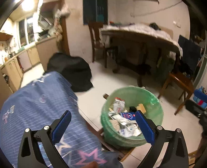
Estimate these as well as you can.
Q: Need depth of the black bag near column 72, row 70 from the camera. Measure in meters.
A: 1.025 m.
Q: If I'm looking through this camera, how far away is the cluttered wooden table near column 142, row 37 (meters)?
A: 0.476 m.
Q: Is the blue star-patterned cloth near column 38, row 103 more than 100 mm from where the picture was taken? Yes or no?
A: Yes.
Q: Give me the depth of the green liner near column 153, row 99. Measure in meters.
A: 0.286 m.
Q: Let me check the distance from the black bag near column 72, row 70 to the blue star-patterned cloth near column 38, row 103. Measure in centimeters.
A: 87.7 cm.
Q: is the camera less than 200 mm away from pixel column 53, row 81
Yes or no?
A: No.
